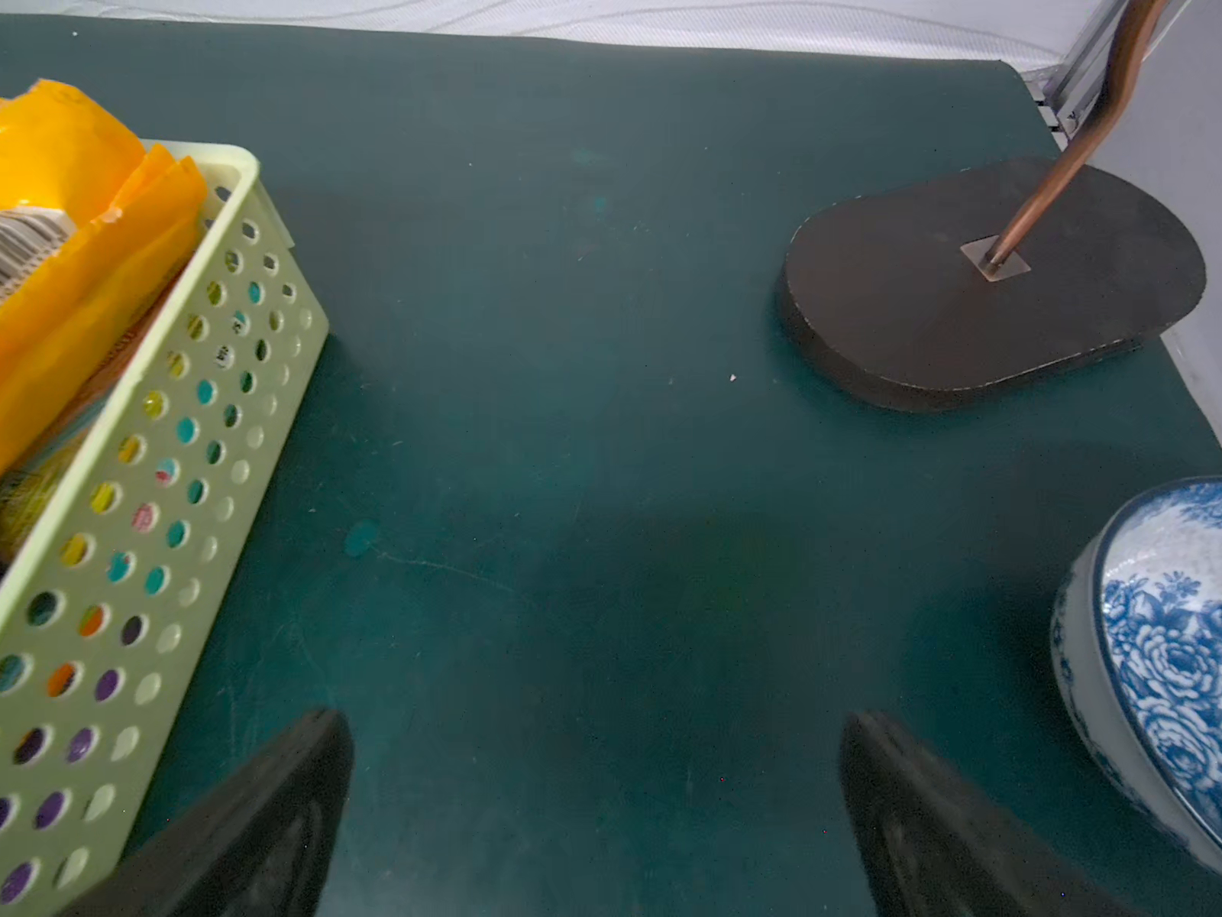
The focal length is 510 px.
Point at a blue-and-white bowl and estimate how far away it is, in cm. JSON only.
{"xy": [1178, 606], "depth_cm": 18.3}
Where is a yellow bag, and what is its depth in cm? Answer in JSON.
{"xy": [28, 231], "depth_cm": 14.9}
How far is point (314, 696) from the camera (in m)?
0.192
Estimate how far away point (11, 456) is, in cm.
15.2
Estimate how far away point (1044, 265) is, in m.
0.272
